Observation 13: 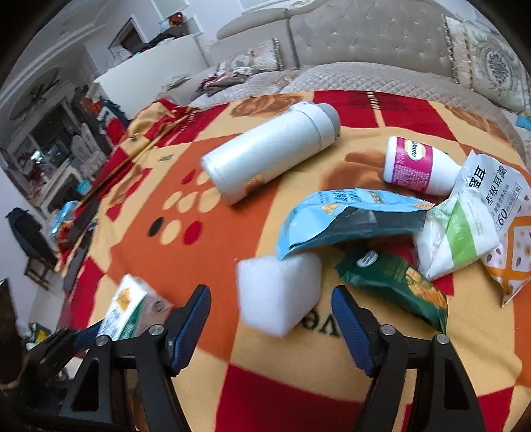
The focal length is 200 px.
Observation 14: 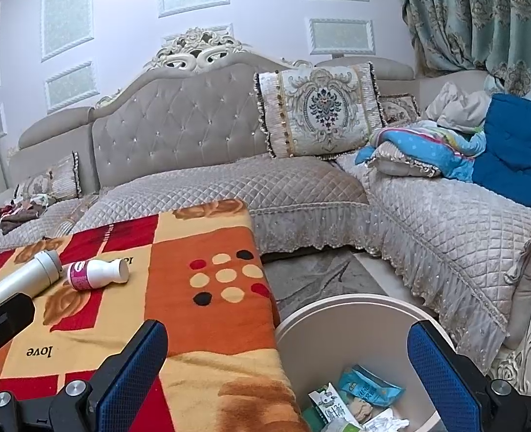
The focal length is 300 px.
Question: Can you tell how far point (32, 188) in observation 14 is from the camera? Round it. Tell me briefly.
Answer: That's 63 in.

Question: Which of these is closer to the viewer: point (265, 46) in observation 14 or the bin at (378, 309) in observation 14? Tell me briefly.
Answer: That would be the bin at (378, 309) in observation 14.

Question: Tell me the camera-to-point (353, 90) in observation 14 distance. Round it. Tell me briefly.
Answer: Depth: 62 in.

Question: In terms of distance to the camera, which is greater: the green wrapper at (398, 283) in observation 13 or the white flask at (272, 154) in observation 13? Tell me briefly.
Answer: The white flask, by depth.

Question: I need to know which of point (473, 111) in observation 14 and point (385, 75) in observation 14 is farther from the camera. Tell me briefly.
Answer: Point (385, 75) in observation 14 is farther.

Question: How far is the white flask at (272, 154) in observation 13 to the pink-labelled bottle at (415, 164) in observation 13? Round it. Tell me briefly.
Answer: They're about 6 in apart.

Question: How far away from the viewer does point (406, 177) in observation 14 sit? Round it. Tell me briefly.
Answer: About 42 in.

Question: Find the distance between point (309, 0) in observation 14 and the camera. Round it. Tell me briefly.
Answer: Depth: 67 in.

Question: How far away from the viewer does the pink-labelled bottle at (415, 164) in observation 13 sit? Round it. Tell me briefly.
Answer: The pink-labelled bottle at (415, 164) in observation 13 sits about 5 in away.

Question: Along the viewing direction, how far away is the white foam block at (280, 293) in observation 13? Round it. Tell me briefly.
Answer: The camera is 4 in from the white foam block at (280, 293) in observation 13.

